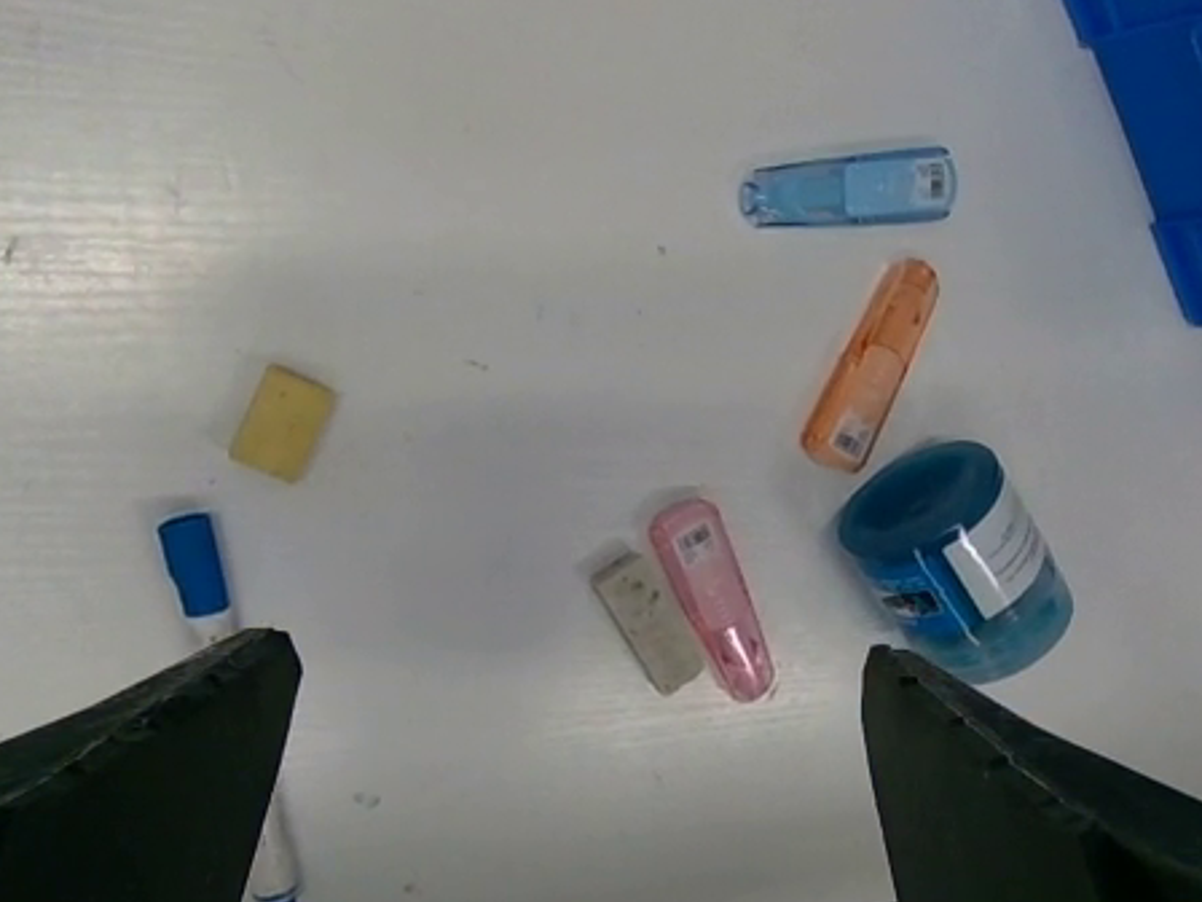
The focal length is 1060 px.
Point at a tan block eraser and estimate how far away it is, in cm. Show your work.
Pixel: (288, 412)
Endpoints: (263, 470), (304, 377)
Size in pixels = sqrt((304 - 263)^2 + (470 - 377)^2) = 102 px
Actual size ≈ 3.2 cm
Depth = focal length * actual size / size in pixels = 1060 * 3.2 / 102 = 33.3 cm
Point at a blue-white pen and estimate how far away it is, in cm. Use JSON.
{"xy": [189, 535], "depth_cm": 33.0}
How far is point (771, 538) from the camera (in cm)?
41.1
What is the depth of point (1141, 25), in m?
0.381
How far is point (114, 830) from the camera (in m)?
0.098
